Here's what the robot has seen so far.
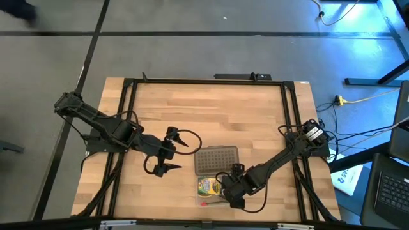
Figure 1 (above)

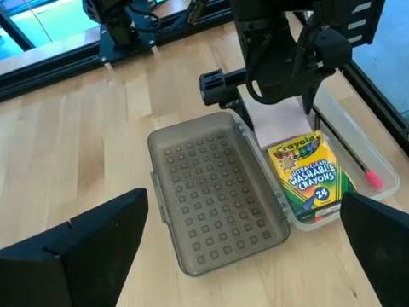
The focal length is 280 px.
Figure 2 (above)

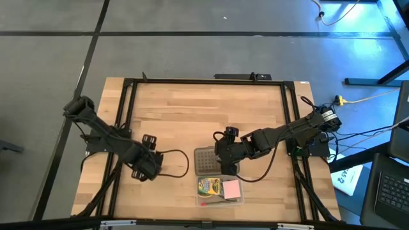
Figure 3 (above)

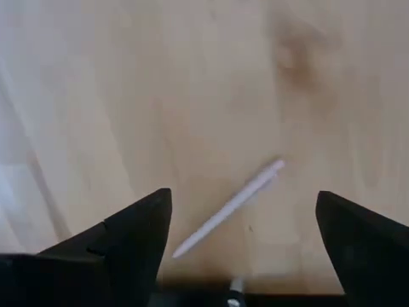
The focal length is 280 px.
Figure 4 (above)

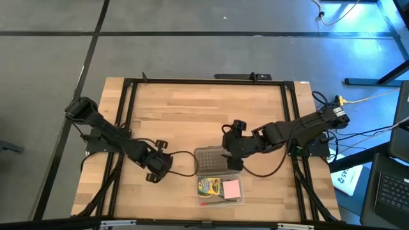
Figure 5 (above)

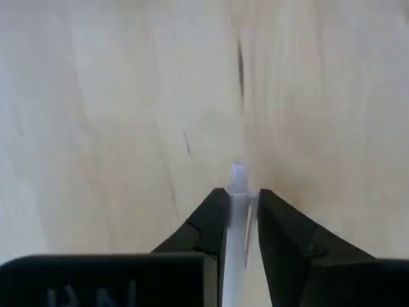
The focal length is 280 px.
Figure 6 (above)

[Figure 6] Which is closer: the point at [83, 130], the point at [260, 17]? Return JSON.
{"result": "point at [260, 17]"}
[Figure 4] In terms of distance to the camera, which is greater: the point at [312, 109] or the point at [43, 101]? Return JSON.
{"result": "point at [43, 101]"}
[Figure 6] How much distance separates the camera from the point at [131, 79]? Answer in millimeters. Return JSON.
{"result_mm": 164}
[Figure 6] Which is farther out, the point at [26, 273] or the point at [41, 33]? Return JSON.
{"result": "point at [41, 33]"}
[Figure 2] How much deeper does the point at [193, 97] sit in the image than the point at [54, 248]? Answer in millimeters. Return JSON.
{"result_mm": 441}
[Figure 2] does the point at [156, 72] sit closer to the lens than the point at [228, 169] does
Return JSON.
{"result": false}
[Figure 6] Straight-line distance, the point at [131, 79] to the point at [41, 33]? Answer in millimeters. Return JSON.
{"result_mm": 65}
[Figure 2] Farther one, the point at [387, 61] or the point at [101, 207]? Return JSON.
{"result": "point at [387, 61]"}
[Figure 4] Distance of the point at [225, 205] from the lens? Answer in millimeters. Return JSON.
{"result_mm": 237}
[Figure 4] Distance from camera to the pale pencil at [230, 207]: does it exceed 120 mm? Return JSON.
{"result": true}
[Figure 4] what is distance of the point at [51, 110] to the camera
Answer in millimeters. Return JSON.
{"result_mm": 254}
